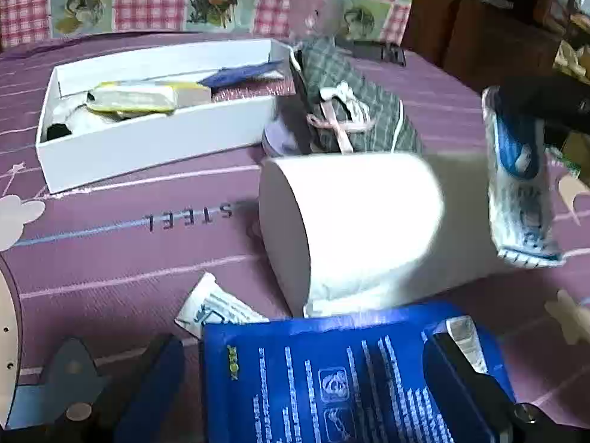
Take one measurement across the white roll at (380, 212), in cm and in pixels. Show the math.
Actual span ≈ 7.4 cm
Edge pixels: (374, 152), (391, 307)
Span in pixels = √((391 - 374)² + (307 - 152)²) = 156 px
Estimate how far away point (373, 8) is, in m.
0.57
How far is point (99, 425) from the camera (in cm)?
6.6
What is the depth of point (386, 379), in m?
0.14
